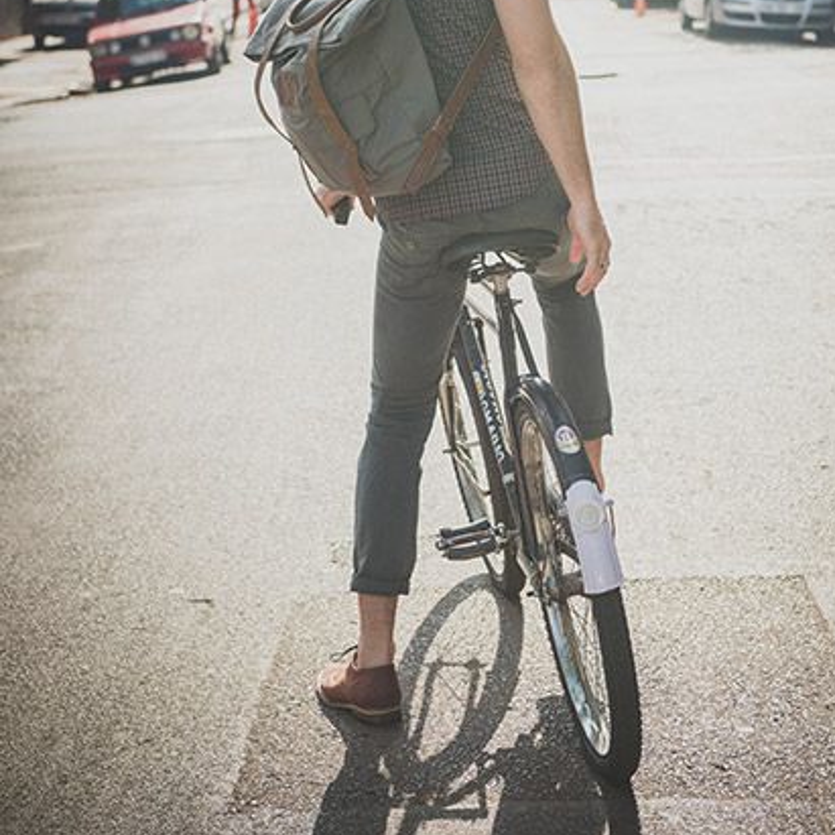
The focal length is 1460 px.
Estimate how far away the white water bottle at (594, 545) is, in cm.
268.9
